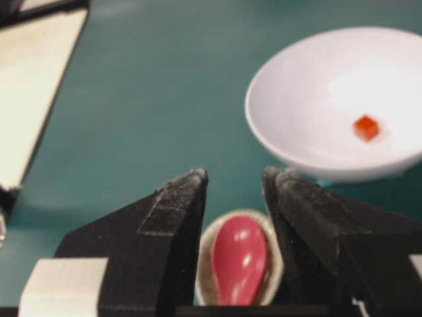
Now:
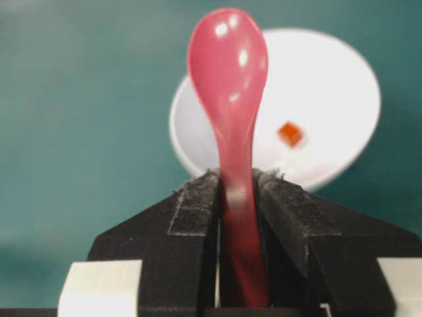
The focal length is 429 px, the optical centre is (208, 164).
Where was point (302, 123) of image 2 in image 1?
[381, 117]
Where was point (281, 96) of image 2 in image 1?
[360, 91]
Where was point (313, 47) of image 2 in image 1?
[398, 39]
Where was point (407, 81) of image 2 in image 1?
out of view
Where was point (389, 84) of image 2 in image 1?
out of view
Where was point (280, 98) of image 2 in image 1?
[358, 93]
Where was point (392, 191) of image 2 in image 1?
out of view
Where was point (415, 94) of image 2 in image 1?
out of view
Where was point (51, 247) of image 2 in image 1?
hidden
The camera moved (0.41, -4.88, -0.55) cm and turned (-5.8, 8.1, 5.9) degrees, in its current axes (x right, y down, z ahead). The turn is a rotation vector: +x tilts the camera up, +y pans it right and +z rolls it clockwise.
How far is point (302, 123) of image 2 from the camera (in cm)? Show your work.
Same point in image 1: (381, 117)
Lens distortion: small
Corrected for the turn = (381, 117) rotated by (5.8, -8.1, -5.9) degrees = (309, 61)
Parallax in y = 61 − 123 = -62 px
Pixels from centre = 61 − 164 = -103 px
Depth = (focal length × move down − pixels from centre × move ahead) ÷ parallax = (429 × (-4.88) − (-103) × (-0.55)) ÷ (-62) = (-2093.52 − 56.65) ÷ (-62) = -2150.17 ÷ (-62) = 34.7 cm
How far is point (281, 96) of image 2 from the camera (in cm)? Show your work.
Same point in image 1: (360, 91)
Lens distortion: small
Corrected for the turn = (360, 91) rotated by (5.8, -8.1, -5.9) degrees = (287, 37)
Parallax in y = 37 − 96 = -59 px
Pixels from centre = 37 − 164 = -127 px
Depth = (focal length × move down − pixels from centre × move ahead) ÷ parallax = (429 × (-4.88) − (-127) × (-0.55)) ÷ (-59) = (-2093.52 − 69.85) ÷ (-59) = -2163.37 ÷ (-59) = 36.7 cm
